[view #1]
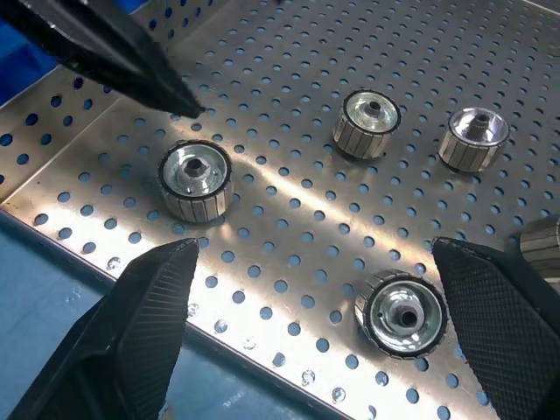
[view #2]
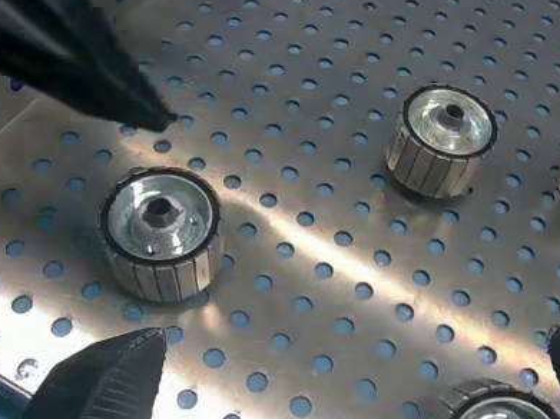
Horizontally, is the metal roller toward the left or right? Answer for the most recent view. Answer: Left.
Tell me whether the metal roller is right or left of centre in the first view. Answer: Left.
